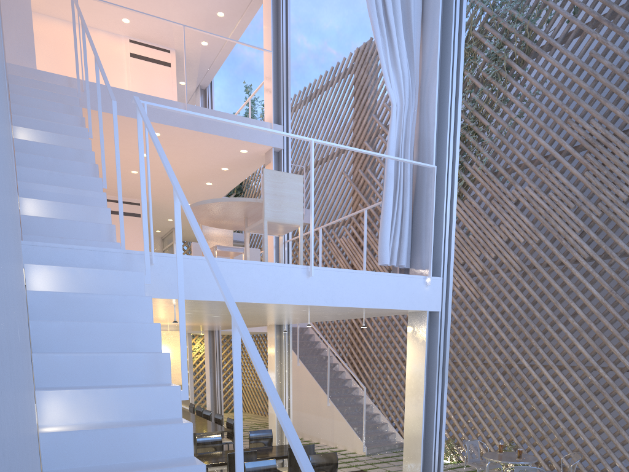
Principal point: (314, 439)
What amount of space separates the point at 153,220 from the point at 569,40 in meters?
4.58

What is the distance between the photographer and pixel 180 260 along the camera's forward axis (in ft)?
4.57

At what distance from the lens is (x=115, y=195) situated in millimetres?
5145

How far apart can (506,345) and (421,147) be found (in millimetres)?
2189

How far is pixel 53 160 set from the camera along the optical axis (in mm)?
2454

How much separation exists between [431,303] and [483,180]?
2.39m

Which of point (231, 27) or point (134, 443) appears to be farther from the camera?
point (231, 27)

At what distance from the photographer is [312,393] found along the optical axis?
5.59 m

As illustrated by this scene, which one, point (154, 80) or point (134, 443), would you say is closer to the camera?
point (134, 443)

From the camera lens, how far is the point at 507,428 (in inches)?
167

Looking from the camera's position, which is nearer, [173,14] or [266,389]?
[266,389]

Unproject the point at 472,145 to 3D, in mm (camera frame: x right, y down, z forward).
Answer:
(1341, -2486, 4286)

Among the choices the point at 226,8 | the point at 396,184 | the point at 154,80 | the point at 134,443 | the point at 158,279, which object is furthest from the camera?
the point at 154,80

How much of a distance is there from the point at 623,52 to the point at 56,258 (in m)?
3.77

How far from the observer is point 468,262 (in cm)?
440

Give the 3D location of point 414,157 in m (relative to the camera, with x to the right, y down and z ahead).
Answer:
(0.50, -1.39, 2.50)

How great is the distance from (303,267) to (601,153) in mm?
2684

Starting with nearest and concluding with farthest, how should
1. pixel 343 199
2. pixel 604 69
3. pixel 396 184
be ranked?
pixel 396 184
pixel 604 69
pixel 343 199

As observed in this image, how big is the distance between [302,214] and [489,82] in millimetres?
3049

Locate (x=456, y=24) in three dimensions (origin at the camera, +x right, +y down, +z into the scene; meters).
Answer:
(0.65, -1.91, 2.33)

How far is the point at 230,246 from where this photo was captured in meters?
3.08

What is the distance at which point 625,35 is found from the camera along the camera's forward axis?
3.24m

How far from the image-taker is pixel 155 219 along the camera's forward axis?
6.09 m
